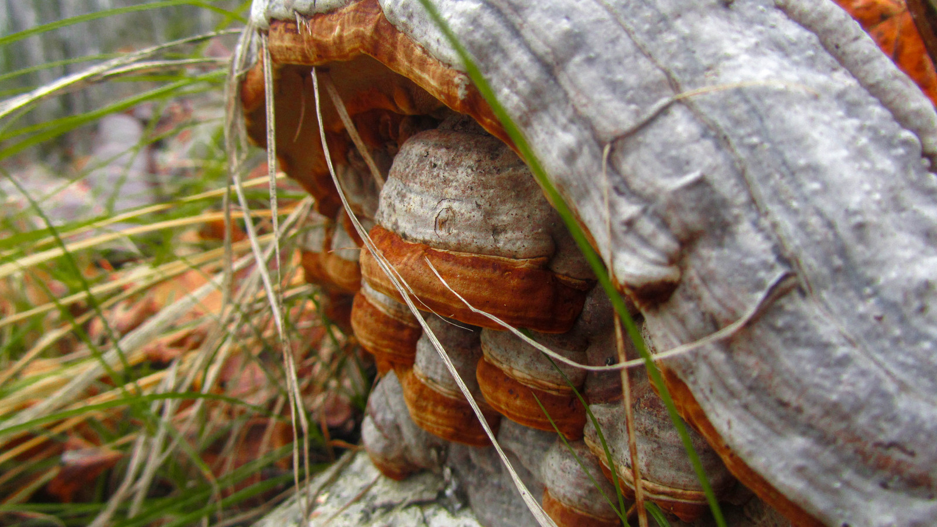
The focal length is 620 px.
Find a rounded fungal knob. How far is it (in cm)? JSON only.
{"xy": [476, 233], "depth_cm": 17.3}
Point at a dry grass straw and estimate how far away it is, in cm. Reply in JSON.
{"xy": [416, 311], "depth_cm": 17.3}
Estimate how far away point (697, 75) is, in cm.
13.6
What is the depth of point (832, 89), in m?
0.139
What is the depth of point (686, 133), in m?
0.132
